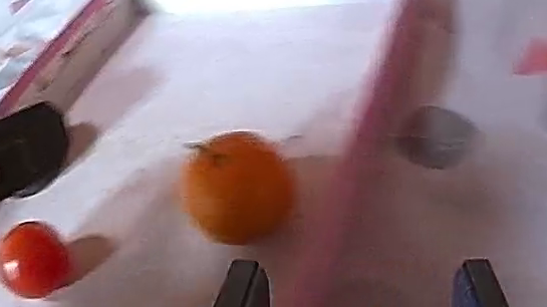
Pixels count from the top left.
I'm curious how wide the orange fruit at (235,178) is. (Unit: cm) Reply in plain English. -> I'd say 3.7 centimeters.
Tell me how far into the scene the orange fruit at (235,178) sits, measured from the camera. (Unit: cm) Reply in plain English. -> Roughly 19.3 centimeters from the viewpoint.
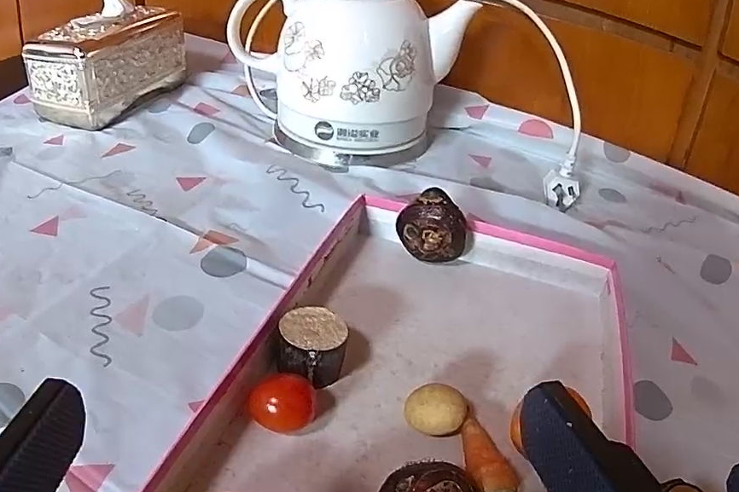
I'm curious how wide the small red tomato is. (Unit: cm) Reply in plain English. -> I'd say 3.0 centimeters.
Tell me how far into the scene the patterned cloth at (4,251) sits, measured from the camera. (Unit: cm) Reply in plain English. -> Roughly 34.2 centimeters from the viewpoint.
